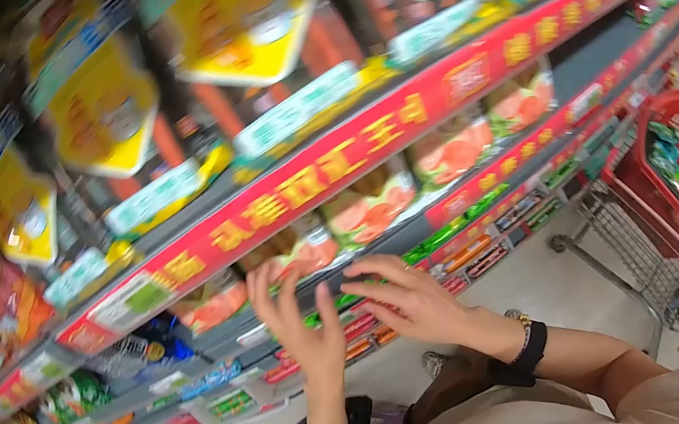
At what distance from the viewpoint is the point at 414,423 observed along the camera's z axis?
1.554 feet

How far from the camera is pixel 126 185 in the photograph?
208 mm

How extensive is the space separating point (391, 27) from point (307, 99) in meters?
0.071

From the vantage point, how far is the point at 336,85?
20.7 cm

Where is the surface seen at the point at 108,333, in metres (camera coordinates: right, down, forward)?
(-0.204, 0.114, 0.253)

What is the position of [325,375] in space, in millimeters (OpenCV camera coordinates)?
(-18, 186, 373)

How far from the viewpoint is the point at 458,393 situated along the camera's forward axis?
452mm

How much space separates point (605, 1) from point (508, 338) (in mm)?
376

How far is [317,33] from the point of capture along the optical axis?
19.1 cm

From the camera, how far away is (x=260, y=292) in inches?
15.21

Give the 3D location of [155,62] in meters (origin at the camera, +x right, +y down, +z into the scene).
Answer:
(-0.112, -0.084, 0.177)

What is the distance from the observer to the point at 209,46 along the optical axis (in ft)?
0.568

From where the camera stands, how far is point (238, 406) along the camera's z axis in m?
0.876

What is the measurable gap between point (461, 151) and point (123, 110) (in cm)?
37.6

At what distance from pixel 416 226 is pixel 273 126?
0.935 feet

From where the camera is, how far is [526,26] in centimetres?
22.3
